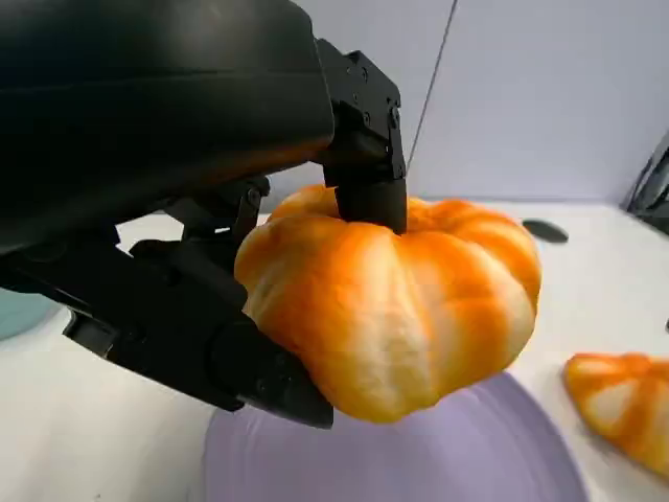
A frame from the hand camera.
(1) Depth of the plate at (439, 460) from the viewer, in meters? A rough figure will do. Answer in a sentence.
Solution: The estimated depth of the plate at (439, 460) from the camera is 0.24 meters.
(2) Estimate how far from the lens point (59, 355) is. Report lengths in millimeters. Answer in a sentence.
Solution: From the lens, point (59, 355) is about 269 millimeters away.
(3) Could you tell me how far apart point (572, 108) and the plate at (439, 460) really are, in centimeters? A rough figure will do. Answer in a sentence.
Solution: The actual distance between point (572, 108) and the plate at (439, 460) is close to 50 centimeters.
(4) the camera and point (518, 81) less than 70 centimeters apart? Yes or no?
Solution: Yes
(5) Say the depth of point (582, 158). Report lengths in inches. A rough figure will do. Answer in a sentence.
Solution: From the viewpoint of this photo, point (582, 158) is 23 inches away.
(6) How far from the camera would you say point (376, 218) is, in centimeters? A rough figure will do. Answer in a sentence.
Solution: Along the camera's viewing axis, point (376, 218) is 14 centimeters out.
